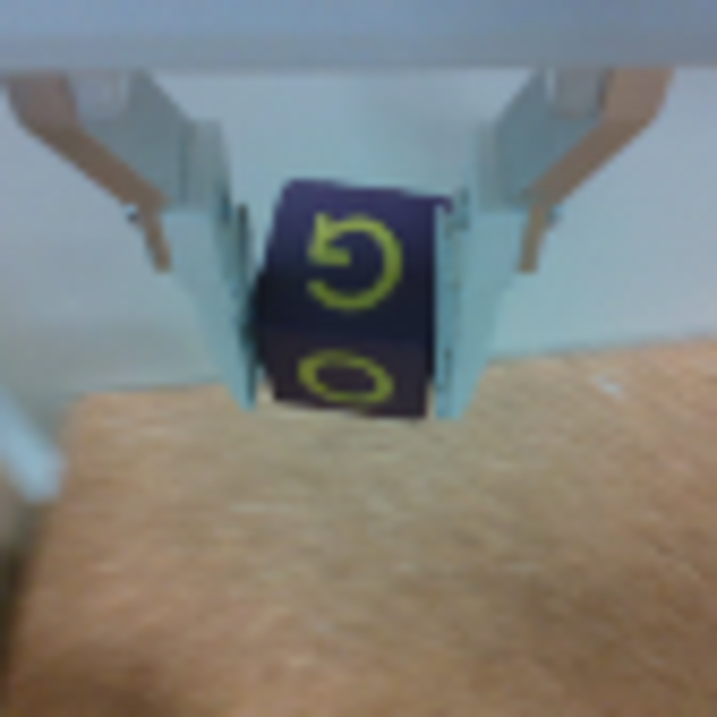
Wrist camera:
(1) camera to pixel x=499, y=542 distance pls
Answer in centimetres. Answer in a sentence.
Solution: From the viewpoint of this photo, pixel x=499, y=542 is 35.5 cm away.
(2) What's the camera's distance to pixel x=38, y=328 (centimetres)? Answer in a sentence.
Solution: Along the camera's viewing axis, pixel x=38, y=328 is 40.7 cm out.
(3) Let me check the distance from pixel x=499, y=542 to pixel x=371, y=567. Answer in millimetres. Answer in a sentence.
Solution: Taking depth into account, pixel x=499, y=542 and pixel x=371, y=567 are 52 mm apart.
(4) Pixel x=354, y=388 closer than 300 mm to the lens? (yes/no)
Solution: Yes
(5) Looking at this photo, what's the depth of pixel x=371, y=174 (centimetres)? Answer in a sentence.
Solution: In camera coordinates, pixel x=371, y=174 has a depth of 35.8 cm.
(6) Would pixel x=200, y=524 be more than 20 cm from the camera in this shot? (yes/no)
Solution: Yes
